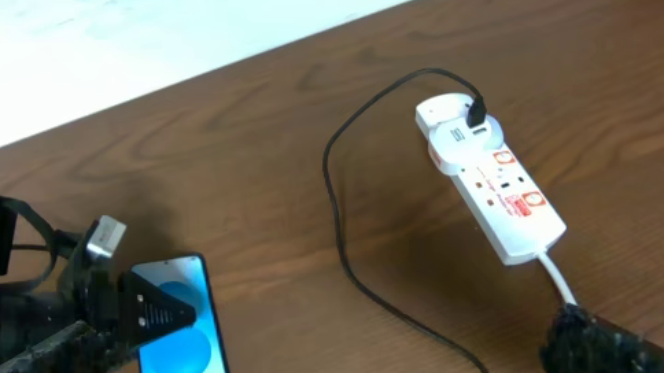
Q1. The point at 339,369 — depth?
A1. Close to 40.3 centimetres.

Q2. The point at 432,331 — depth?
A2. Close to 40.8 centimetres.

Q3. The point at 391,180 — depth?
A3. Close to 50.3 centimetres.

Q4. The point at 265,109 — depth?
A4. Close to 59.2 centimetres.

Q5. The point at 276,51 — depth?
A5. Close to 65.3 centimetres.

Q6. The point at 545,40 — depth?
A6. Close to 58.1 centimetres.

